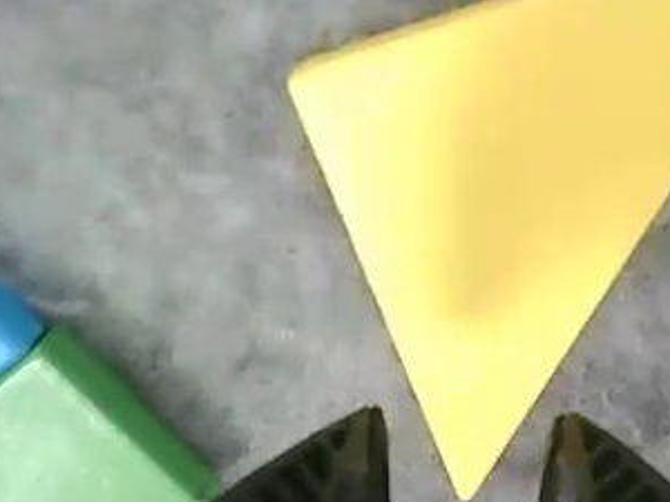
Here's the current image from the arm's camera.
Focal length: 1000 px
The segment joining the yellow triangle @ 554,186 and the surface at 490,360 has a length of 0.03m.
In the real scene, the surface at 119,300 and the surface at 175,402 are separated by 0.02m, point to point.
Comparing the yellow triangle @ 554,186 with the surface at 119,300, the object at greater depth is the surface at 119,300.
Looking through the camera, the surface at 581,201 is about 0.13m away.
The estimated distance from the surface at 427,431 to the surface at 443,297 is 0.03m.
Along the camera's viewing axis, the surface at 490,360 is 0.14m out.
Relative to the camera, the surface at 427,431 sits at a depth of 0.15m.
